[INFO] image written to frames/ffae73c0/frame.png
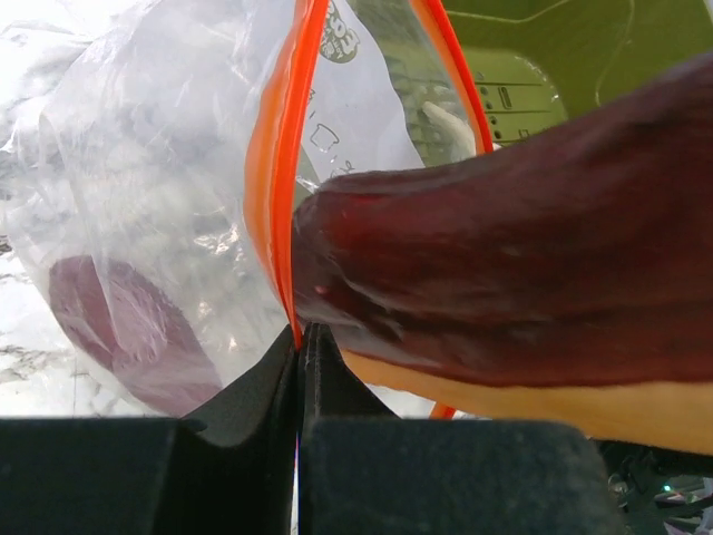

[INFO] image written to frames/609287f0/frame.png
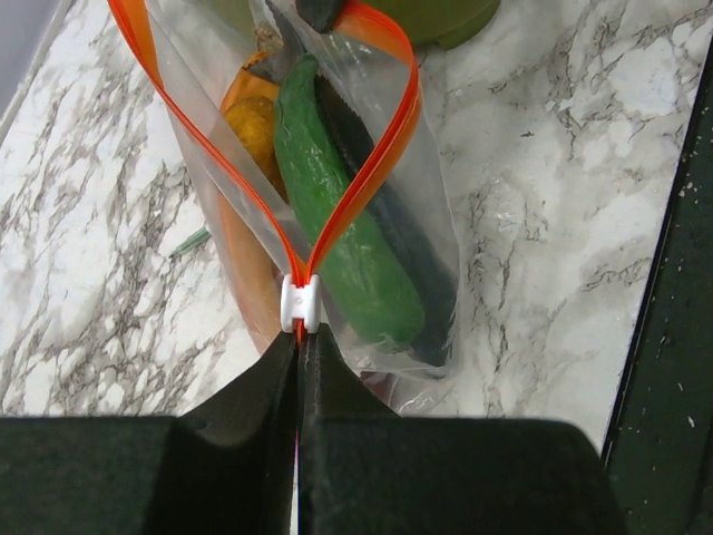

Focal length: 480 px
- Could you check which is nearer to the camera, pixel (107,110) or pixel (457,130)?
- Pixel (457,130).
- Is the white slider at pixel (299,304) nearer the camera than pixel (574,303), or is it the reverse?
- The white slider at pixel (299,304).
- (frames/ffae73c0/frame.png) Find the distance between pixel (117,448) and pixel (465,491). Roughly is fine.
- 24 mm.
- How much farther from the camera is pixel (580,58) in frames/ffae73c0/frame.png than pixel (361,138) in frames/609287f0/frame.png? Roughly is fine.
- 330 mm.
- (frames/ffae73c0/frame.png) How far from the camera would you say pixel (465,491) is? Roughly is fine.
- 32 mm.
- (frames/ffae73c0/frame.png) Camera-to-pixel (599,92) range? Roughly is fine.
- 504 mm.
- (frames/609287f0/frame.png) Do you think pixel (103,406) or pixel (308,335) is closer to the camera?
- Pixel (308,335).
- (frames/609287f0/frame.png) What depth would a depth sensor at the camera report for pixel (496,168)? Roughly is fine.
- 349 mm.
